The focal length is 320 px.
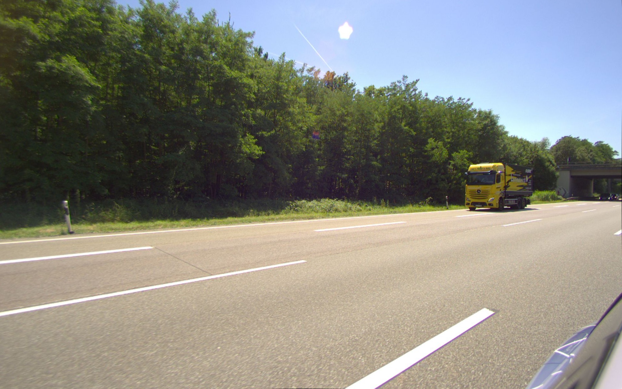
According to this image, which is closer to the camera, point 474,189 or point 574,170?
point 474,189

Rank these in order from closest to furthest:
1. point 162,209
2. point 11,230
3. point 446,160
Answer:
1. point 11,230
2. point 162,209
3. point 446,160

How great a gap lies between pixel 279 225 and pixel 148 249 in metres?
6.32

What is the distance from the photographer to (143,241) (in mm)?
9440

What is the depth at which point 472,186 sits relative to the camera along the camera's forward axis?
90.1 feet

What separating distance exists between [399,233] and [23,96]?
17308 mm

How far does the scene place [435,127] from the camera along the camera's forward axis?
4322cm

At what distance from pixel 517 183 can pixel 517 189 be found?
54 cm

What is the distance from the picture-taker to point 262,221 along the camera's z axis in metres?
15.5

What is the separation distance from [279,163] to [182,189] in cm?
701

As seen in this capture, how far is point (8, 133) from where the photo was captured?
14.3 metres

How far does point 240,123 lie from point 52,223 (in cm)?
1199

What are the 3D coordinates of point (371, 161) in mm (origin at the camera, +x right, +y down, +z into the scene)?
(6442, -2838, 32204)

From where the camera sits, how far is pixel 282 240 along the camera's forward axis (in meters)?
9.73

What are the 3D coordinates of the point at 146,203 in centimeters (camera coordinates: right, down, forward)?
(-885, 68, 1777)

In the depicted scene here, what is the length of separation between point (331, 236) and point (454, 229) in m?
5.36

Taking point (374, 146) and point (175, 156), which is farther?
point (374, 146)

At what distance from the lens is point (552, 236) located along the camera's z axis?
10520 millimetres

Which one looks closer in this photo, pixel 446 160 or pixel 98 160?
pixel 98 160

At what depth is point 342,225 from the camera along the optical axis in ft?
44.4

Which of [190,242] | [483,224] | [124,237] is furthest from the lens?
[483,224]

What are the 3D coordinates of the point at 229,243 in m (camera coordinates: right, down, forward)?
(-2.18, 1.41, 9.02)

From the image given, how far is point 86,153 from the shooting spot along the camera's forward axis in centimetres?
1973
